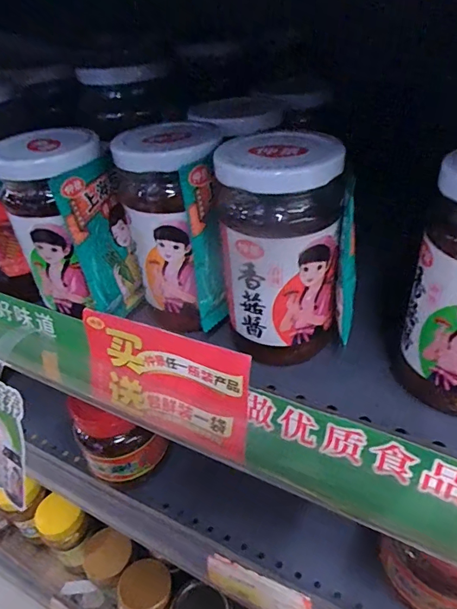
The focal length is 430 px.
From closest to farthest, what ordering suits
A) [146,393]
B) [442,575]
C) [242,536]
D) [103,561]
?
[146,393] → [442,575] → [242,536] → [103,561]

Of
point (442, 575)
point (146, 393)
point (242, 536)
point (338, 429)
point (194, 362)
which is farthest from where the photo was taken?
point (242, 536)

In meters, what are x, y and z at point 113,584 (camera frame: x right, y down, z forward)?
(-0.165, 0.400, 0.618)

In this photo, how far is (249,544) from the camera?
1.278 feet

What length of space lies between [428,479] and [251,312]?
0.362ft

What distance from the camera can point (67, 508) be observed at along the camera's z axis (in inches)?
26.05

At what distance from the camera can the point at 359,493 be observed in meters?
0.206

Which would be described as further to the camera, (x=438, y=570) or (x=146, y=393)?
(x=438, y=570)

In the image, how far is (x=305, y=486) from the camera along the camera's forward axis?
0.729ft

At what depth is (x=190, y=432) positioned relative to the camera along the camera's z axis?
249 millimetres

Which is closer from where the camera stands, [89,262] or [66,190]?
[66,190]

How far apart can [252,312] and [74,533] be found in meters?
0.611

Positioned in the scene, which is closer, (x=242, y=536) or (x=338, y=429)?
(x=338, y=429)

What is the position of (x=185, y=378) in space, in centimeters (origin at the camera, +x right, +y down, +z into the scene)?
(-2.4, 4.1, 24.0)

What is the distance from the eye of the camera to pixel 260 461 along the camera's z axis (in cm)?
23.2

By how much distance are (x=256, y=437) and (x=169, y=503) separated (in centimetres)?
24.1

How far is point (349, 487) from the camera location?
0.208 m

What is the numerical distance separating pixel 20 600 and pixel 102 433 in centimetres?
74.6

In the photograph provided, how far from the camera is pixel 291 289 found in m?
0.209

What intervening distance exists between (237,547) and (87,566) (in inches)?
14.87

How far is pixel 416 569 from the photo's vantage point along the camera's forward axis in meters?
0.307

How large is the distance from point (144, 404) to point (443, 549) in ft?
0.548

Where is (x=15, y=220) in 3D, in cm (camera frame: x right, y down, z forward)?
(-11.6, -4.6, 23.6)
